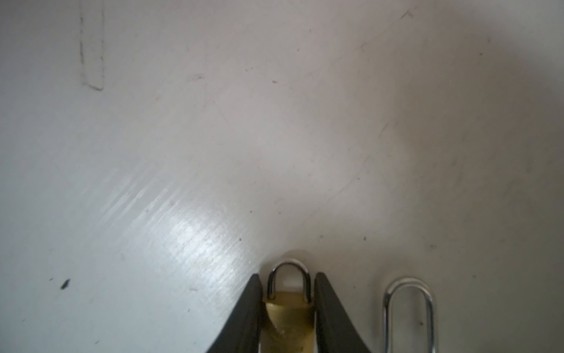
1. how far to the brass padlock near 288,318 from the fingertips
About 13 mm.
